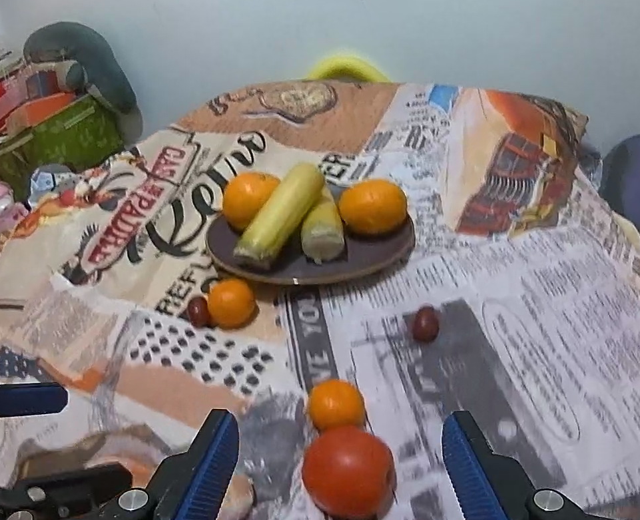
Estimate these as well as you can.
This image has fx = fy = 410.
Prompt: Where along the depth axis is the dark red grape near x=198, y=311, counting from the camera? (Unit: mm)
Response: That's 314 mm.

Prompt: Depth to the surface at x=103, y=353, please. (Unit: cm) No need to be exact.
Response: 30 cm or so.

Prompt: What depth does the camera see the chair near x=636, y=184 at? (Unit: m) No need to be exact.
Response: Its depth is about 1.06 m.

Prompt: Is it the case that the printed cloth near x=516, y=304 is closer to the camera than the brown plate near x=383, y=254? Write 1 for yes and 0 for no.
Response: 1

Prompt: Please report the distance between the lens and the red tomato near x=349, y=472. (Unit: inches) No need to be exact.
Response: Close to 7 in.

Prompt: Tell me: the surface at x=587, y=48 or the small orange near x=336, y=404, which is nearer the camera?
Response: That would be the small orange near x=336, y=404.

